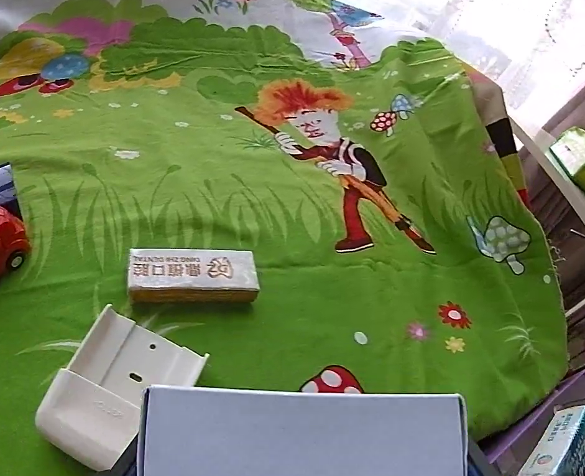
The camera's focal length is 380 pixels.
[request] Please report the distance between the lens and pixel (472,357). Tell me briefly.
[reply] Estimated at 274 millimeters.
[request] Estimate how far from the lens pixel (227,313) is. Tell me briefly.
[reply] Its depth is about 231 millimeters.
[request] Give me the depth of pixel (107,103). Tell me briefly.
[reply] Looks like 350 millimeters.
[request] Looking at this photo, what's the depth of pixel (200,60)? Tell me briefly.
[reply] Depth: 427 millimeters.
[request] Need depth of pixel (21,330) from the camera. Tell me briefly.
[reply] The depth is 176 millimeters.
